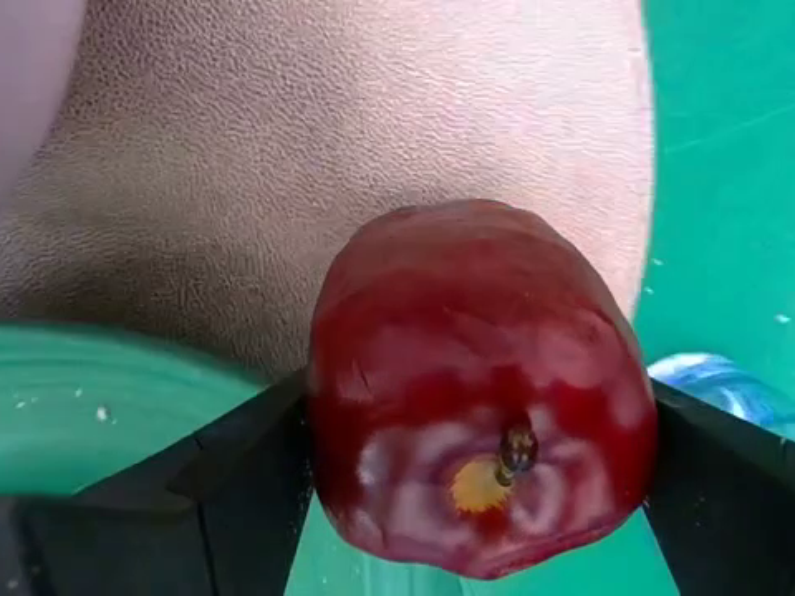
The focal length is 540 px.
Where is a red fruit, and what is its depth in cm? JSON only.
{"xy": [484, 404], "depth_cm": 7.4}
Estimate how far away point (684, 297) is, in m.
0.174
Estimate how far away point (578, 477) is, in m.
0.077
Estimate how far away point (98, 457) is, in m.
0.144
